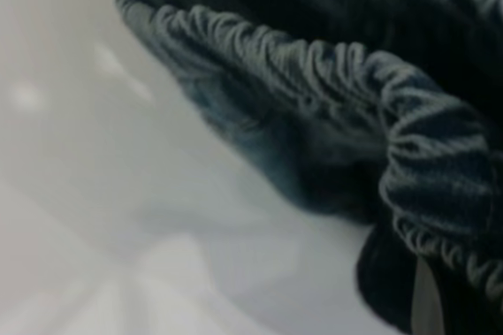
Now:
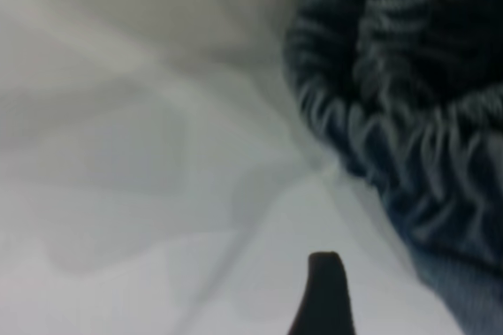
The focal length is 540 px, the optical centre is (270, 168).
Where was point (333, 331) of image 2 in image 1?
on the gripper
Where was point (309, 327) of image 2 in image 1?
on the gripper
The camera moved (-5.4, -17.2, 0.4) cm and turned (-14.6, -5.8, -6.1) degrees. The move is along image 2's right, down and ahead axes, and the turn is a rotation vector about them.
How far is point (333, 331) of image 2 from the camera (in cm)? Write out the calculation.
Same point in image 1: it moves with the camera, so can't triangulate
Estimated depth ~ 9.2 cm
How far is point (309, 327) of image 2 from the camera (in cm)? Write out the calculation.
Same point in image 1: it moves with the camera, so can't triangulate
Estimated depth ~ 9.3 cm
